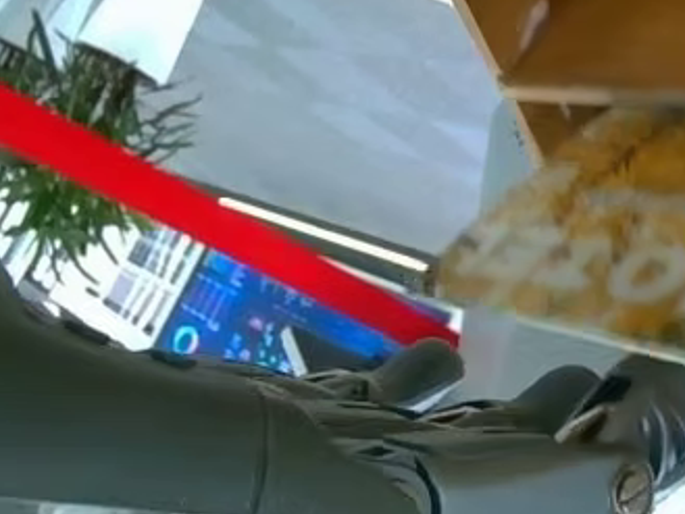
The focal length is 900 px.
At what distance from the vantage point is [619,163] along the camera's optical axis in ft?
0.370

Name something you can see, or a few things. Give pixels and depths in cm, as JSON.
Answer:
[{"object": "room key card", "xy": [681, 221], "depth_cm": 9.3}]

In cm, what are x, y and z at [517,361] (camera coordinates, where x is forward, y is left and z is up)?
(105.7, -20.9, -12.4)

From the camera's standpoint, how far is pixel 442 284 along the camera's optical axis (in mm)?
109

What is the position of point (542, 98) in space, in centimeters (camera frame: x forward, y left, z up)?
(13.9, -3.2, 2.5)

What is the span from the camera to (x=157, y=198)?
97.2 centimetres

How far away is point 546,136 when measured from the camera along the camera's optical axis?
149 millimetres

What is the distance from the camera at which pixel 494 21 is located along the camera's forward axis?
141mm

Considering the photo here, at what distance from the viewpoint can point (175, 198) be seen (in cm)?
98.3

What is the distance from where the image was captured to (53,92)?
2.900 m

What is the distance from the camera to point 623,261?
92 millimetres
